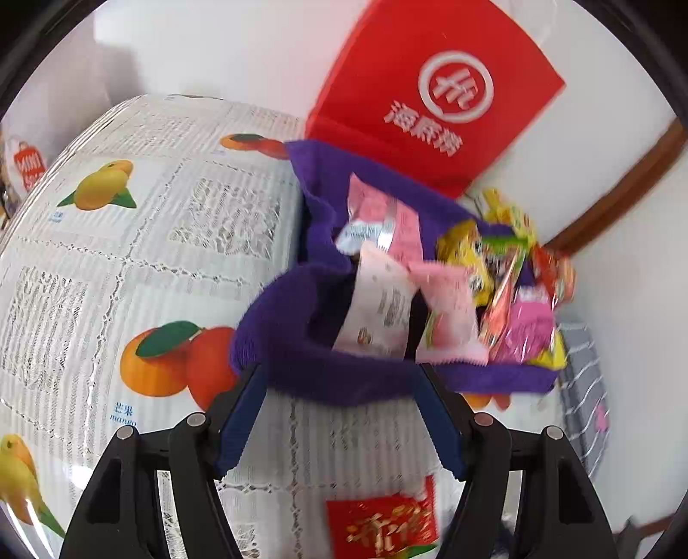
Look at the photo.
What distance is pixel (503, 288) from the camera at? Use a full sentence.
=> In camera coordinates, pixel (503, 288) has a depth of 8.6 in.
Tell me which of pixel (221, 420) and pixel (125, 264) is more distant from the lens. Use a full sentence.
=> Depth comparison of pixel (221, 420) and pixel (125, 264): the farther is pixel (125, 264).
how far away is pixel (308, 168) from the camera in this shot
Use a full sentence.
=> Pixel (308, 168) lies at roughly 7.6 in from the camera.
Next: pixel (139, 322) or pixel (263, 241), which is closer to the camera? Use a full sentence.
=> Looking at pixel (139, 322) and pixel (263, 241), the camera sits closer to pixel (139, 322).
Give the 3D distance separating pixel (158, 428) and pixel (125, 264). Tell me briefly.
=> Straight-line distance, pixel (158, 428) to pixel (125, 264): 4.1 in.
